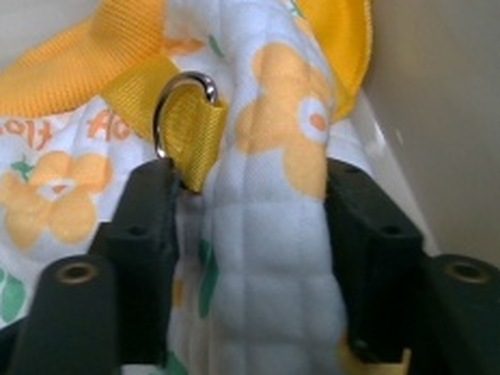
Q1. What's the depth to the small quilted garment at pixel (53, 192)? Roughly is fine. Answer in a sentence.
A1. The depth at the small quilted garment at pixel (53, 192) is 10 centimetres.

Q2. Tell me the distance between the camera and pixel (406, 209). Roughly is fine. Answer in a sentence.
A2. The camera sees pixel (406, 209) at a depth of 17 centimetres.

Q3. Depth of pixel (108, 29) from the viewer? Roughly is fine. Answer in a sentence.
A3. In camera coordinates, pixel (108, 29) has a depth of 13 centimetres.

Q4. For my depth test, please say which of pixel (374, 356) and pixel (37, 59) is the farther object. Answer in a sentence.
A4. Comparing pixel (37, 59) and pixel (374, 356), the more distant object is pixel (37, 59).

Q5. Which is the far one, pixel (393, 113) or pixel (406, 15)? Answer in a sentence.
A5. From the camera's viewpoint, the farther of pixel (393, 113) and pixel (406, 15) is pixel (393, 113).

